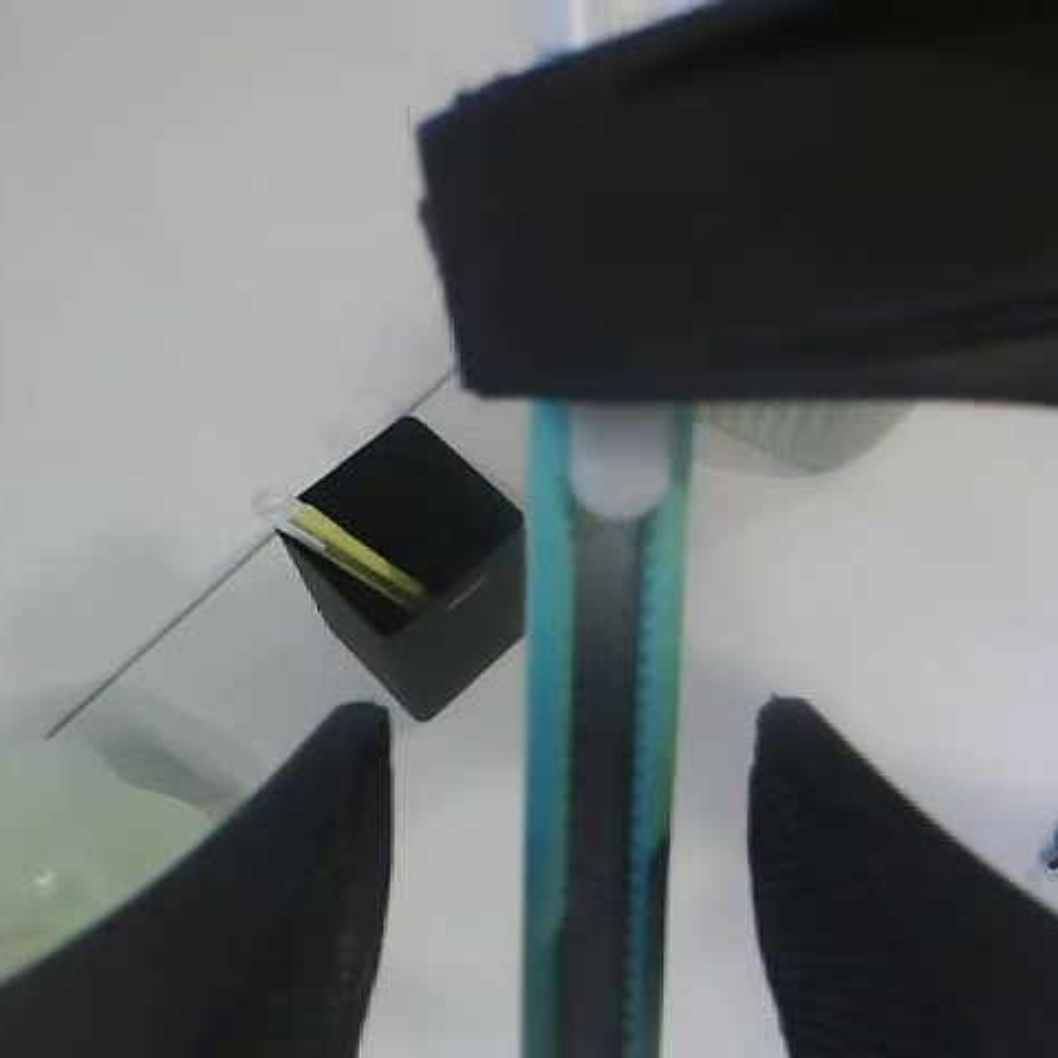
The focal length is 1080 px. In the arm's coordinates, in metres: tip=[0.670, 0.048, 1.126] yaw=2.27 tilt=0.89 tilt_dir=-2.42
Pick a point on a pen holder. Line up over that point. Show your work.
Pen holder: pixel (408, 563)
Going straight down, the gripper lands at: (577, 1029)
Error right in the picture ≈ -0.083 m
Error up in the picture ≈ 0.200 m
Picture right, in the arm's axes = (cos(yaw), sin(yaw)) = (cos(2.27), sin(2.27)) = (-0.644, 0.765)
Picture up, in the arm's axes = (-sin(yaw), cos(yaw)) = (-0.765, -0.644)
Move = error right × picture right + error up × picture up = -0.083 × (-0.644, 0.765) + 0.200 × (-0.765, -0.644) = (-0.100, -0.192) m
New position = tip + move = (0.670, 0.048) + (-0.100, -0.192) = (0.570, -0.144) m
Distance to move = √((-0.100)² + (-0.192)²) = 0.216 m
Lined up before the move (within 0.02 m)? 0.216 ≥ 0.02, so no
